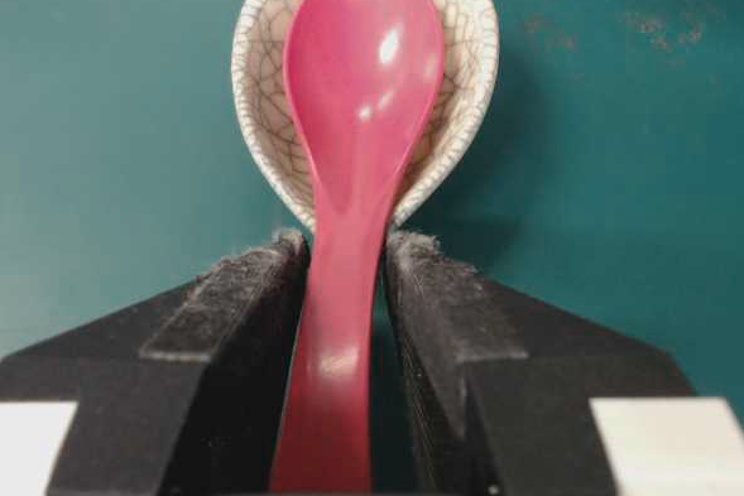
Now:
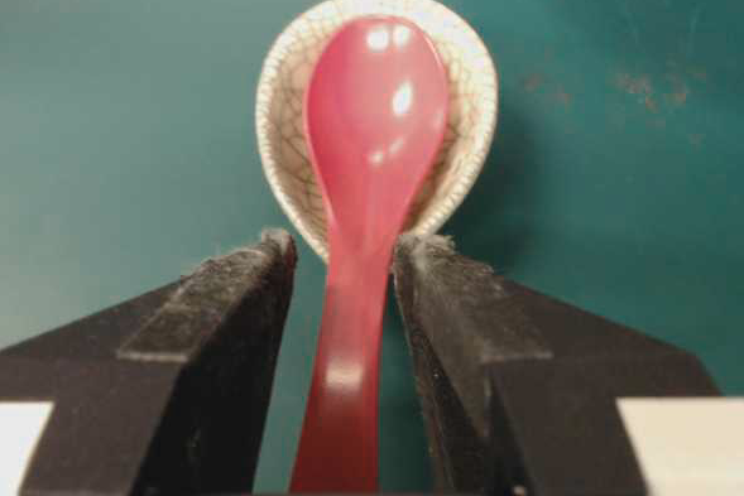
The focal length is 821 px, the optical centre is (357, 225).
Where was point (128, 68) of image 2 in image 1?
[94, 24]
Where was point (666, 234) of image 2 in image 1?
[684, 186]
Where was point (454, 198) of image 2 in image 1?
[452, 156]
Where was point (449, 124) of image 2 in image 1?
[445, 74]
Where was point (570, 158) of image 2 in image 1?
[577, 107]
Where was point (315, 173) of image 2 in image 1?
[298, 132]
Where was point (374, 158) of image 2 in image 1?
[362, 114]
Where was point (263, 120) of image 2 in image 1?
[239, 74]
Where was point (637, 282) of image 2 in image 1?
[653, 239]
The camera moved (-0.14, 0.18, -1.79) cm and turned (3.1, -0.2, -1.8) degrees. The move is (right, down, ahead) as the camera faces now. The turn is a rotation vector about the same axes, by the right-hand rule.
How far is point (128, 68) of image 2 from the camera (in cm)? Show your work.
In image 1: (94, 24)
Lens distortion: small
With the camera's turn undone = (94, 24) rotated by (-3.1, 0.2, 1.8) degrees = (106, 63)
Parallax in x = 106 − 128 = -22 px
Pixels from centre = 106 − 357 = -251 px
Depth = (focal length × move right − pixels from centre × move ahead) / parallax = (821 × (-0.14) − (-251) × (-1.79)) / (-22) = (-114.94 − 449.29) / (-22) = -564.23 / (-22) = 25.6 cm
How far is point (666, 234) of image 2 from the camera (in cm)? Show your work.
In image 1: (684, 186)
Lens distortion: small
With the camera's turn undone = (684, 186) rotated by (-3.1, 0.2, 1.8) degrees = (687, 241)
Parallax in x = 687 − 666 = 21 px
Pixels from centre = 687 − 357 = 330 px
Depth = (focal length × move right − pixels from centre × move ahead) / parallax = (821 × (-0.14) − 330 × (-1.79)) / 21 = (-114.94 − (-590.7)) / 21 = 475.76 / 21 = 22.7 cm
